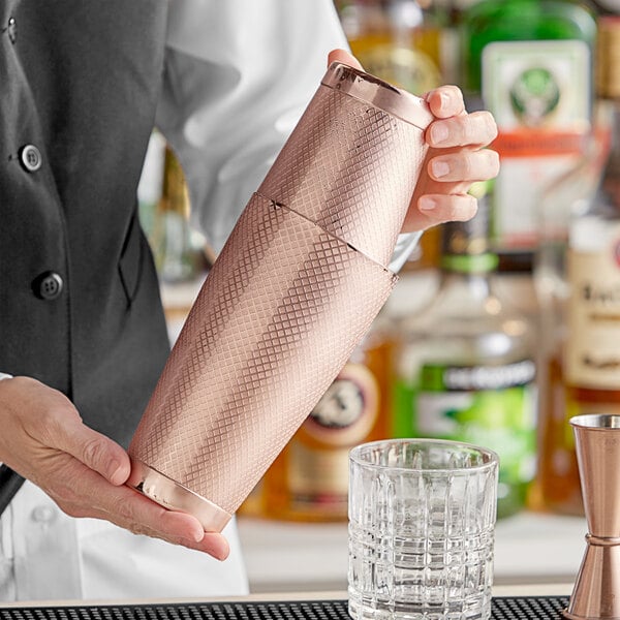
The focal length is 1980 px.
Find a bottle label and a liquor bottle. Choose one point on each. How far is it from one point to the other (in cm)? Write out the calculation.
Bottle label: at (533, 125), depth ≈ 151.5 cm
Liquor bottle: at (469, 363), depth ≈ 143.7 cm
Offset in the image plane ≈ 18.8 cm
Depth offset = 151.5 - 143.7 = 7.8 cm
Distance = √(offset in the image plane² + depth offset²) = √(18.8² + 7.8²) = 20.4 cm
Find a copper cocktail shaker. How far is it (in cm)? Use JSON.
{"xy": [282, 299], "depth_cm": 95.8}
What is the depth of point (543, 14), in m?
1.488
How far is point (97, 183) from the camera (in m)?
1.182
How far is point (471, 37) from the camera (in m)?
1.503
